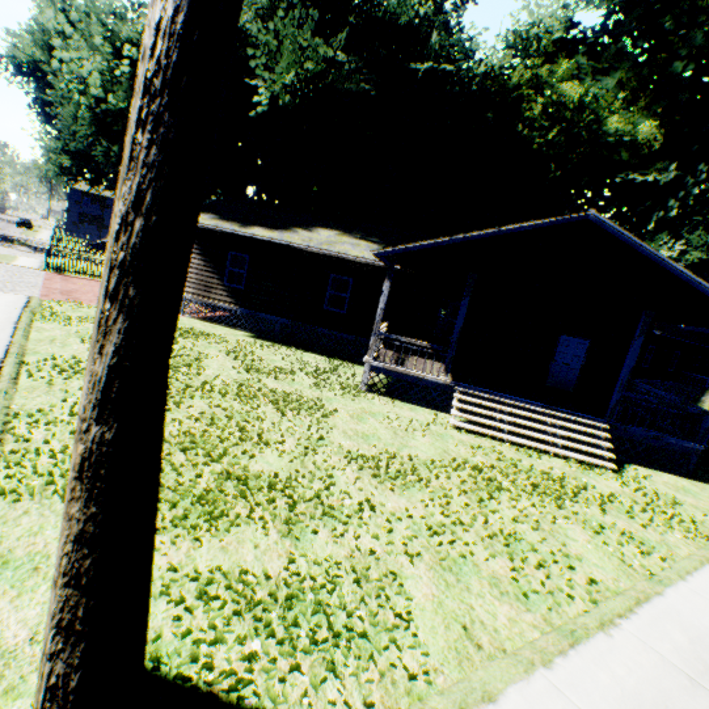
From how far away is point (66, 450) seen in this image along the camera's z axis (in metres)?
6.34

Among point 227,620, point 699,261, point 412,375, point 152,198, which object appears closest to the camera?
point 152,198

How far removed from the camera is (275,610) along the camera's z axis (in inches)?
173

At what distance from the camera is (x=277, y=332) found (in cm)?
1956

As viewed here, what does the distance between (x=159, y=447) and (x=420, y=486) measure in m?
6.22

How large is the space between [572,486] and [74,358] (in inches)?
498

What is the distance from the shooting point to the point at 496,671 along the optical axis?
13.9 feet

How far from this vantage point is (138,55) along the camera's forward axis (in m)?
18.1

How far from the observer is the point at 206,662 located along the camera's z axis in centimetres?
360

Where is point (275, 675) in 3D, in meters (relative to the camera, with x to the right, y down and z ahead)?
(-0.71, 2.85, 3.65)

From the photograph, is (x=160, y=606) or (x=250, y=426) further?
(x=250, y=426)

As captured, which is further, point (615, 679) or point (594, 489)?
point (594, 489)

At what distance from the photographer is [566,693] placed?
13.7 ft

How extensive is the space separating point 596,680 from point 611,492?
21.2 ft

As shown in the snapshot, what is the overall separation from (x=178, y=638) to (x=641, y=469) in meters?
13.4

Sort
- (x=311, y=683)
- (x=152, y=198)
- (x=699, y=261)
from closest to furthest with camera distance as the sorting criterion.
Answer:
(x=152, y=198)
(x=311, y=683)
(x=699, y=261)

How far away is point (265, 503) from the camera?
246 inches

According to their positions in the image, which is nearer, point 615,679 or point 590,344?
point 615,679

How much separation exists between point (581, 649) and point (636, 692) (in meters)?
0.55

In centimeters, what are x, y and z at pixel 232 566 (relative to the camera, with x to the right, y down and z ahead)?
(-145, 250, 484)

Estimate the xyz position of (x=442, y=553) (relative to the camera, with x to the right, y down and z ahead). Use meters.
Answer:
(1.25, 2.90, 6.14)

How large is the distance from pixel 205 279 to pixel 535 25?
93.0 feet

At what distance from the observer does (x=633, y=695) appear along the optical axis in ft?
14.4
